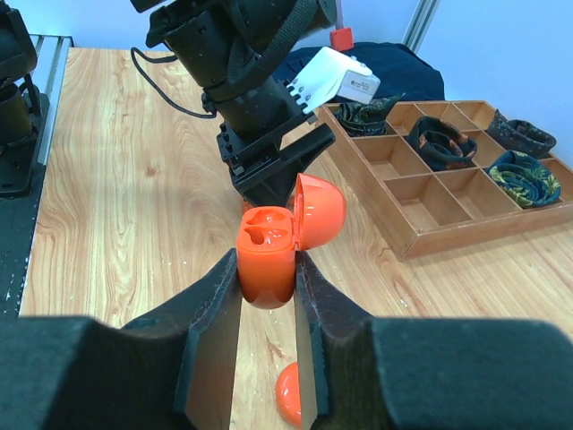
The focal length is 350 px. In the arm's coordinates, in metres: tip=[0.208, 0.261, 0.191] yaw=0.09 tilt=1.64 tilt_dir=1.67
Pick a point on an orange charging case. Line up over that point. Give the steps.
Orange charging case: pixel (273, 232)
Spot straight below the gripper: (268, 258)
Error right in the image ≈ -0.003 m
Error up in the image ≈ -0.006 m (measured parallel to the ground, though from here the point appears above the landing spot)
Image right, in the arm's axes = (cos(yaw), sin(yaw)) = (cos(0.09), sin(0.09)) = (0.996, 0.090)
Image up, in the arm's axes = (-sin(yaw), cos(yaw)) = (-0.090, 0.996)
Move = error right × image right + error up × image up = -0.003 × (0.996, 0.090) + (-0.006) × (-0.090, 0.996) = (-0.002, -0.006) m
Goal = tip + move = (0.208, 0.261) + (-0.002, -0.006) = (0.206, 0.255) m
Distance to move = √((-0.002)² + (-0.006)²) = 0.006 m
Lined up to begin with (within 0.02 m)? 0.006 < 0.02, so yes
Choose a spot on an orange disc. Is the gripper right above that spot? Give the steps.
Orange disc: pixel (287, 382)
Spot straight below the gripper: (268, 258)
Error right in the image ≈ 0.044 m
Error up in the image ≈ 0.004 m
Image right, in the arm's axes = (cos(yaw), sin(yaw)) = (cos(0.09), sin(0.09)) = (0.996, 0.090)
Image up, in the arm's axes = (-sin(yaw), cos(yaw)) = (-0.090, 0.996)
Move = error right × image right + error up × image up = 0.044 × (0.996, 0.090) + 0.004 × (-0.090, 0.996) = (0.043, 0.008) m
Goal = tip + move = (0.208, 0.261) + (0.043, 0.008) = (0.251, 0.269) m
Distance to move = √(0.043² + 0.008²) = 0.044 m
Lined up (within 0.02 m)? 0.044 ≥ 0.02, so no
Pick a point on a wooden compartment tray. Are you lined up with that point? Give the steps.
Wooden compartment tray: pixel (426, 210)
Spot straight below the gripper: (268, 258)
Error right in the image ≈ 0.239 m
Error up in the image ≈ 0.239 m
Image right, in the arm's axes = (cos(yaw), sin(yaw)) = (cos(0.09), sin(0.09)) = (0.996, 0.090)
Image up, in the arm's axes = (-sin(yaw), cos(yaw)) = (-0.090, 0.996)
Move = error right × image right + error up × image up = 0.239 × (0.996, 0.090) + 0.239 × (-0.090, 0.996) = (0.217, 0.260) m
Goal = tip + move = (0.208, 0.261) + (0.217, 0.260) = (0.425, 0.521) m
Distance to move = √(0.217² + 0.260²) = 0.339 m
Lined up (within 0.02 m)? 0.339 ≥ 0.02, so no
